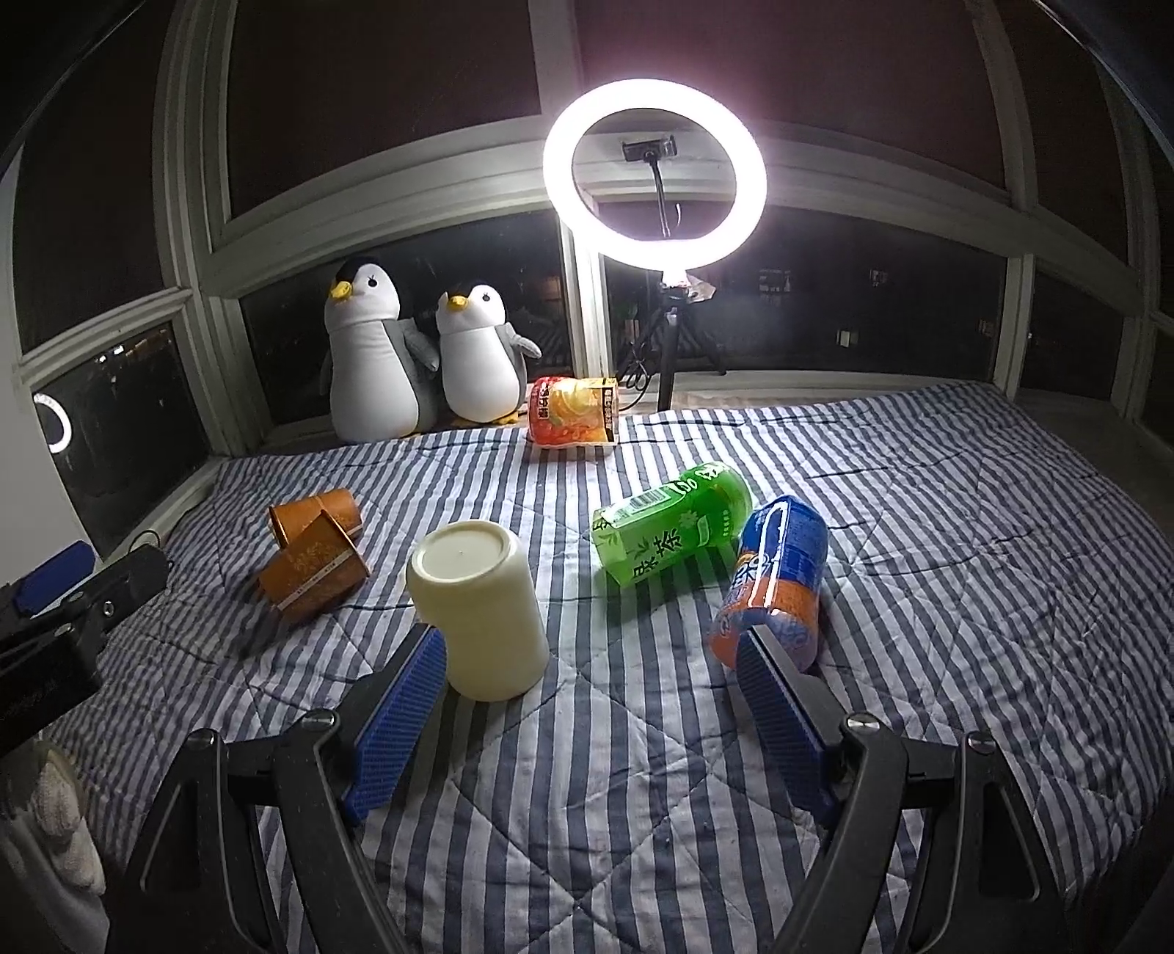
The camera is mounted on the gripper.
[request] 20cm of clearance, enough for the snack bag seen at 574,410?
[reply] Yes
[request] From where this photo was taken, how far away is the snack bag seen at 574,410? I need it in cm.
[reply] About 49.5cm
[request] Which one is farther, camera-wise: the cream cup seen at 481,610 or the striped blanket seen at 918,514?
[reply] The striped blanket
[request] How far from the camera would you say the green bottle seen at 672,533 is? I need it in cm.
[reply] About 32.6cm
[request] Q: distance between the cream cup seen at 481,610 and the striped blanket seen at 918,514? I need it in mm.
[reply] About 410mm
